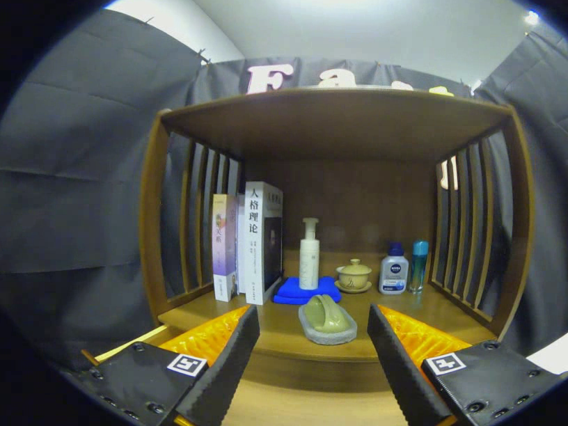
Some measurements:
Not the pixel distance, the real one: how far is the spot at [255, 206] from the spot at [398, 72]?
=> 139.0 cm.
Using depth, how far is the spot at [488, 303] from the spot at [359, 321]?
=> 88.9 cm.
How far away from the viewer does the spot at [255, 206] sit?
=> 41.6 cm.
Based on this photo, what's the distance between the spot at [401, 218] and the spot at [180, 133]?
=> 54.8 cm.
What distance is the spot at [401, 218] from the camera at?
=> 51.7 cm.
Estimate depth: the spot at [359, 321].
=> 32.4 cm.
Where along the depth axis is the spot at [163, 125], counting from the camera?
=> 32.6 cm.
